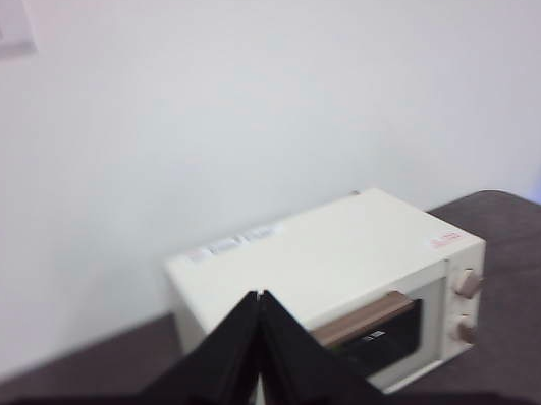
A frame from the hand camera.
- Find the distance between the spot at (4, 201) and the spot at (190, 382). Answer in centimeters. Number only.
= 67.5
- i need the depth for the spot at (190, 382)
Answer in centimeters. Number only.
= 8.2
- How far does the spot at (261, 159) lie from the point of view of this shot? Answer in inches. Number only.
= 32.6
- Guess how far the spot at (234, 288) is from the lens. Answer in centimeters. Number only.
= 54.5
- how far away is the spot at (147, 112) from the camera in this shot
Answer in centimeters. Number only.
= 69.7
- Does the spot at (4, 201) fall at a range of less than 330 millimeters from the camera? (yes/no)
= No
